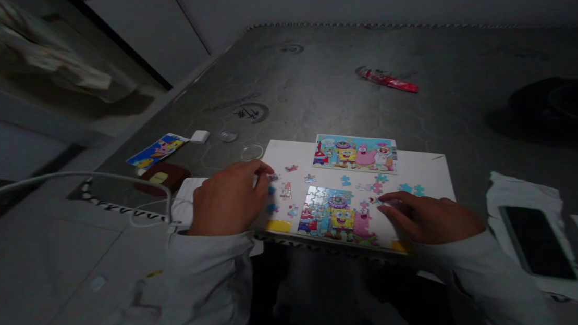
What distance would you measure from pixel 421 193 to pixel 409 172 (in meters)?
0.049

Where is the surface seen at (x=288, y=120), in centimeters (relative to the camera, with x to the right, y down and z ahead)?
(0.0, -18.8, 54.8)

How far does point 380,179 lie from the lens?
0.273 m

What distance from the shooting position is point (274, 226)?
264 millimetres

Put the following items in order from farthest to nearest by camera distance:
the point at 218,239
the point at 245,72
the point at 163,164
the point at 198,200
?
1. the point at 245,72
2. the point at 163,164
3. the point at 198,200
4. the point at 218,239

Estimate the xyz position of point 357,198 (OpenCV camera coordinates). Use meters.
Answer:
(0.117, 0.079, 0.265)

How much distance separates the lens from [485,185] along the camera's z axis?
354 millimetres

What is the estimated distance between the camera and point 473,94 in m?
0.505

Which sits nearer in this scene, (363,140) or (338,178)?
(338,178)

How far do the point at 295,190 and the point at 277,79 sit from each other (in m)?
0.671

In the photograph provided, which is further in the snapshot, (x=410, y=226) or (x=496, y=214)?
(x=496, y=214)

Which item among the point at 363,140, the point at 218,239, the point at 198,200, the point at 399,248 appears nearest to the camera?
the point at 218,239

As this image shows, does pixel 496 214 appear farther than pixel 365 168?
Yes

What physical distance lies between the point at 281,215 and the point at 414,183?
0.239 m

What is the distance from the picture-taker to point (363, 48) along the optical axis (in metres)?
0.758

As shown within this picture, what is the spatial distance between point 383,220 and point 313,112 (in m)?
0.475

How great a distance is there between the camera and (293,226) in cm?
25.9

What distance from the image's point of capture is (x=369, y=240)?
0.763 ft

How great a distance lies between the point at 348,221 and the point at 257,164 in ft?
0.601

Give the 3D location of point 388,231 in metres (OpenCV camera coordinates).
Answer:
(0.152, 0.139, 0.234)

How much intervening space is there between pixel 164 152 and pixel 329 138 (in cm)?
51.2

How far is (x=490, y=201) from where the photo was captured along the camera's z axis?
333 millimetres

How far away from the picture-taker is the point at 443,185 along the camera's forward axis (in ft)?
0.826
